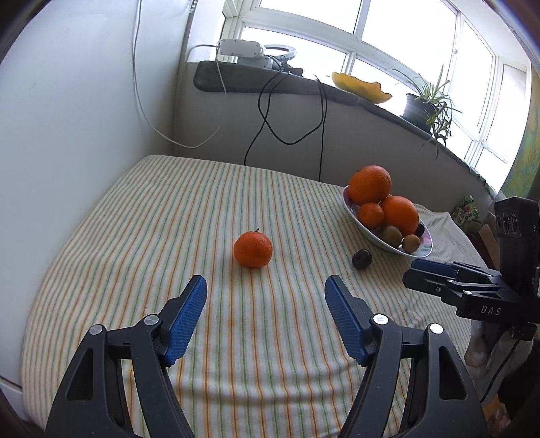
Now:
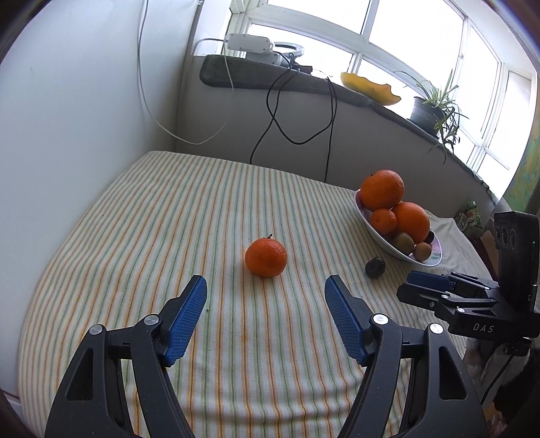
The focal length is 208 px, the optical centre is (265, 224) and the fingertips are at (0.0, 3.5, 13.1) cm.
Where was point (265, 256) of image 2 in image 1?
[251, 247]
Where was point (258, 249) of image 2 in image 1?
[244, 242]
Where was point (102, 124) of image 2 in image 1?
[101, 130]
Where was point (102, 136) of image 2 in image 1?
[102, 142]
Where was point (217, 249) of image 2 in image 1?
[209, 243]
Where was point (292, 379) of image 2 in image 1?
[275, 362]
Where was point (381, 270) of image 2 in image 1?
[367, 261]
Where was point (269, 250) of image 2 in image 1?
[255, 242]
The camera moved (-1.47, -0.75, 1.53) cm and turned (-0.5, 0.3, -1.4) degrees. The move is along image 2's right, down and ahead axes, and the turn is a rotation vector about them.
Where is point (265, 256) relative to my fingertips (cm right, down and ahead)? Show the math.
Same point in image 1: (251, 247)
Lens distortion: small
With the camera's turn undone = (251, 247) rotated by (0.5, -0.3, 1.4) degrees = (249, 245)
Disparity in x = 249 - 265 = -16 px
Pixels from centre = 249 - 265 = -16 px
Depth = (focal length * move right - pixels from centre * move ahead) / disparity = (208 * (-1.47) - (-16) * 1.53) / (-16) = (-305.76 - (-24.48)) / (-16) = -281.28 / (-16) = 17.6 cm
Right of the camera = (x - centre x) * depth / focal length = (265 - 265) * 17.6 / 208 = 0.0 cm
Down from the camera = (y - centre y) * depth / focal length = (256 - 224) * 17.6 / 208 = 2.7 cm
Offset = (right, down, depth) - fingertips = (0.0, 2.7, 17.6) - (0.0, 3.5, 13.1) = (0.0, -0.8, 4.5) cm
Between the fingers? no
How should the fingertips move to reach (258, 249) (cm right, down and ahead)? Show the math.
Same point in image 1: (244, 242)
Lens distortion: small
With the camera's turn undone = (244, 242) rotated by (0.5, -0.3, 1.4) degrees = (243, 240)
Disparity in x = 243 - 258 = -15 px
Pixels from centre = 243 - 265 = -22 px
Depth = (focal length * move right - pixels from centre * move ahead) / disparity = (208 * (-1.47) - (-22) * 1.53) / (-15) = (-305.76 - (-33.66)) / (-15) = -272.1 / (-15) = 18.1 cm
Right of the camera = (x - centre x) * depth / focal length = (258 - 265) * 18.1 / 208 = -0.6 cm
Down from the camera = (y - centre y) * depth / focal length = (249 - 224) * 18.1 / 208 = 2.2 cm
Offset = (right, down, depth) - fingertips = (-0.6, 2.2, 18.1) - (0.0, 3.5, 13.1) = (-0.6, -1.3, 5.0) cm
Between the fingers? no
